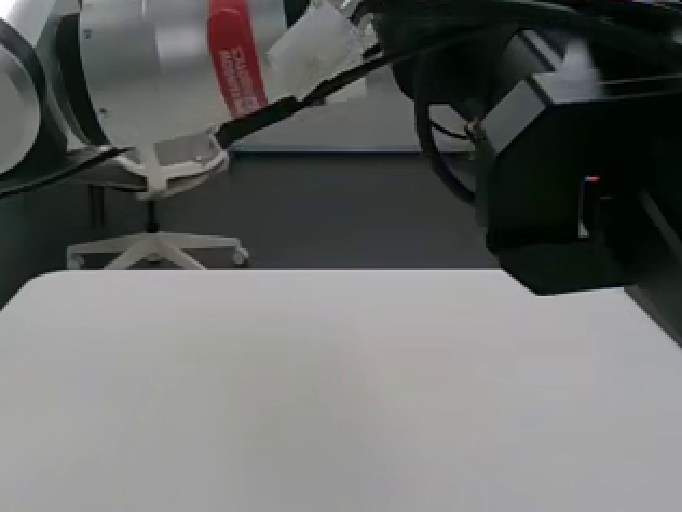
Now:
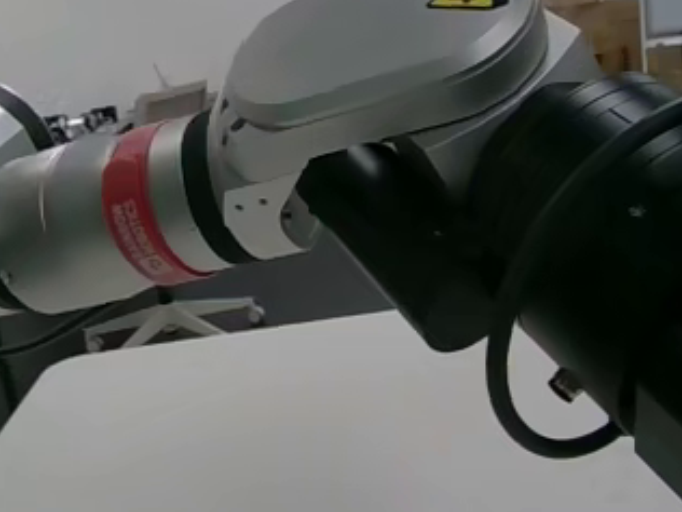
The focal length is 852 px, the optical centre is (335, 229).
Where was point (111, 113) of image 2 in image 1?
hidden
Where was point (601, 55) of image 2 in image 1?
hidden
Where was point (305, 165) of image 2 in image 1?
moved
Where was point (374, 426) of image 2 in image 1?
[357, 381]
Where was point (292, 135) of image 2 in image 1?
moved
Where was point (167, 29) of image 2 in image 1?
out of view
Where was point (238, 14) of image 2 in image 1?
out of view
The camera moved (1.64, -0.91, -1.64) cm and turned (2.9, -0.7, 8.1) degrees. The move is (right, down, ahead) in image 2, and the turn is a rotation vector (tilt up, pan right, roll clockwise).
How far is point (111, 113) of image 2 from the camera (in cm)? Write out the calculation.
Same point in image 1: hidden, so can't triangulate
Depth ≈ 482.9 cm
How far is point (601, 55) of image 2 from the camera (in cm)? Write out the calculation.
Same point in image 1: hidden, so can't triangulate
Depth ≈ 482.6 cm
